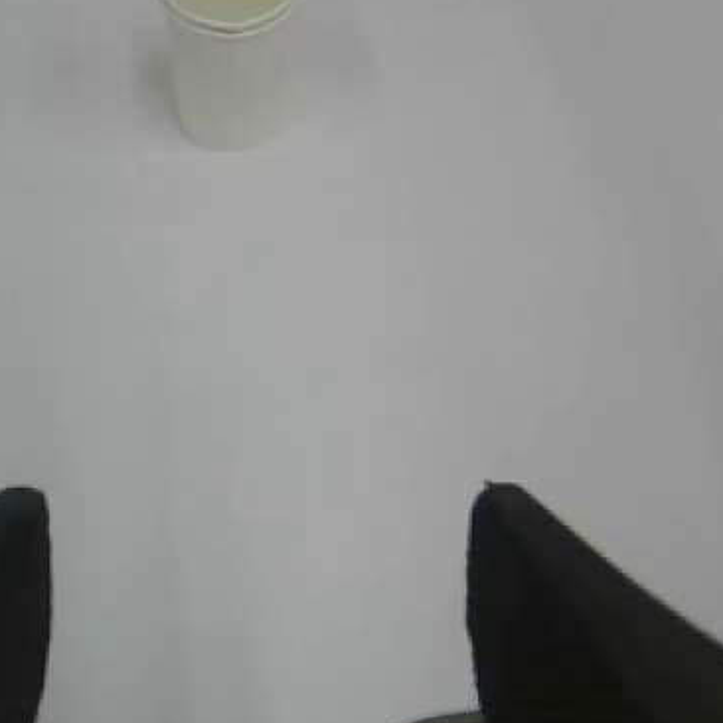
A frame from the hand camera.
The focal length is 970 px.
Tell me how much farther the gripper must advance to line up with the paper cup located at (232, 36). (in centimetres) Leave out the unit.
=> 34
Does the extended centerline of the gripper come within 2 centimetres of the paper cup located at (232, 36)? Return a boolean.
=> False
